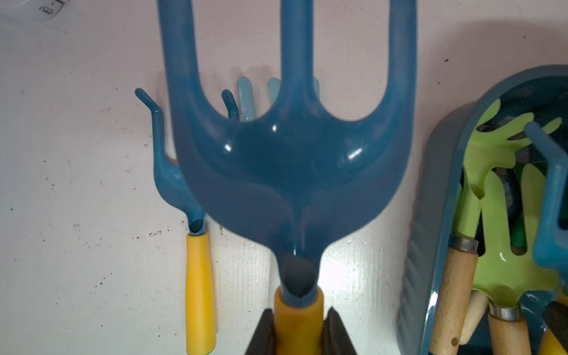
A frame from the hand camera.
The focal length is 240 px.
Q1. what is distance of the spot at pixel 380,315 to the camera
A1. 0.211 meters

Q2. Which is closer: the spot at pixel 527,261, the spot at pixel 104,158?
A2. the spot at pixel 527,261

Q3. What's the straight distance from the spot at pixel 34,107 over to the spot at pixel 557,319?
A3. 0.425 meters

Q4. What is the range offset of the spot at pixel 34,107 behind the spot at pixel 522,265?
A4. 0.050 meters

Q5. What's the distance to the spot at pixel 557,319 from the camera position?
A5. 0.150 meters

Q6. Tell me the distance from the camera to the spot at pixel 261,299.
A6. 0.220 meters

